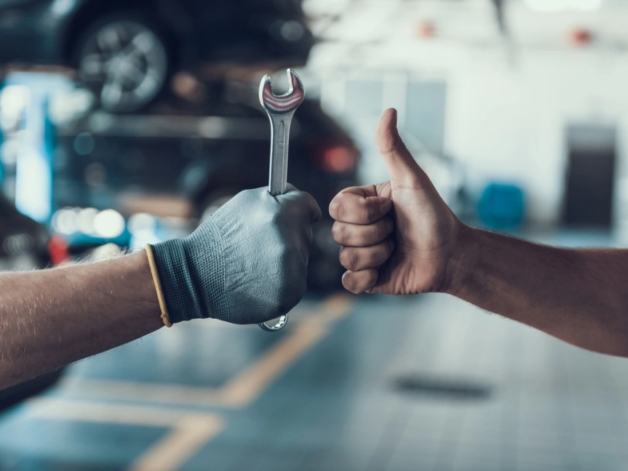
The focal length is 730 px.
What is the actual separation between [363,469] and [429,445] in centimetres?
41

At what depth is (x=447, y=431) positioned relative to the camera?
3424 millimetres

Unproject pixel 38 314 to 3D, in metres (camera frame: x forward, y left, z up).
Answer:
(1.12, 0.42, -0.12)

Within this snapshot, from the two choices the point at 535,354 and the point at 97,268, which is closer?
the point at 97,268

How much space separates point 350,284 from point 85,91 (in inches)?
227

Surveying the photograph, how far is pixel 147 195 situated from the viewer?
254 inches

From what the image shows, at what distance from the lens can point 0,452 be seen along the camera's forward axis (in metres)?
3.08

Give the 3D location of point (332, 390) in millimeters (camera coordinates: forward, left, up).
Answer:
(3966, -98, -838)

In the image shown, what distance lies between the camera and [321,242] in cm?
631

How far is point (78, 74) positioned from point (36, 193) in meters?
1.28

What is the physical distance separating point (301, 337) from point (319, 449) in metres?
2.00

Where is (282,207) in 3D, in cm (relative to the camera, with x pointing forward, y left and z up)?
(114, 5, 4)

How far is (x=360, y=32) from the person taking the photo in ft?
28.3

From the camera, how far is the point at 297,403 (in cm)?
376

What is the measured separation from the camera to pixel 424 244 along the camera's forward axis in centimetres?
134

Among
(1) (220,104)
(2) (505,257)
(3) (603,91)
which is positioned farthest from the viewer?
(3) (603,91)

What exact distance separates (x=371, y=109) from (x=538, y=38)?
3.39 metres

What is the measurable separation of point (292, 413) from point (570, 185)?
13.1 metres

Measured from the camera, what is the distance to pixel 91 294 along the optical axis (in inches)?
45.5

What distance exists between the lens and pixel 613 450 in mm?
3223

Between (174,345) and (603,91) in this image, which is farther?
(603,91)

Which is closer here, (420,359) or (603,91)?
(420,359)

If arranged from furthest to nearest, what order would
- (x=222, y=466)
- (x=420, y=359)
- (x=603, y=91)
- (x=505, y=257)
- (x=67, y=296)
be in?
1. (x=603, y=91)
2. (x=420, y=359)
3. (x=222, y=466)
4. (x=505, y=257)
5. (x=67, y=296)
